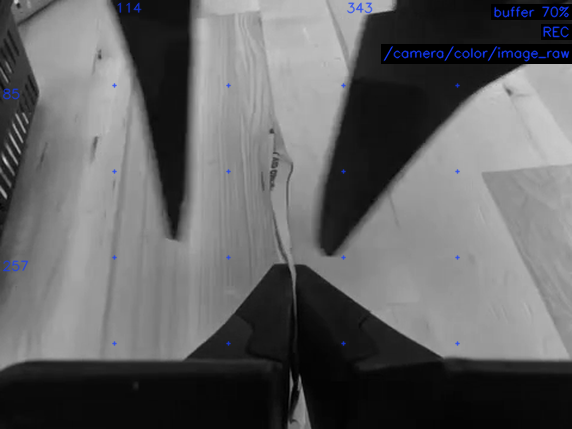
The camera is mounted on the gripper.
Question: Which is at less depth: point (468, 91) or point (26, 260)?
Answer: point (468, 91)

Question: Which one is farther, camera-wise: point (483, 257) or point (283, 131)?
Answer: point (283, 131)

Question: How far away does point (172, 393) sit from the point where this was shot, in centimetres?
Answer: approx. 3.4 centimetres

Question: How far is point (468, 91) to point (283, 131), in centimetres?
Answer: approx. 11.4 centimetres

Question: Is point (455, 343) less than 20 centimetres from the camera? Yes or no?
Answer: yes

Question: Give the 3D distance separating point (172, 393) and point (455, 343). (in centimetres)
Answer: approx. 13.2 centimetres

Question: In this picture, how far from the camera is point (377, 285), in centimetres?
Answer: approx. 15.3 centimetres

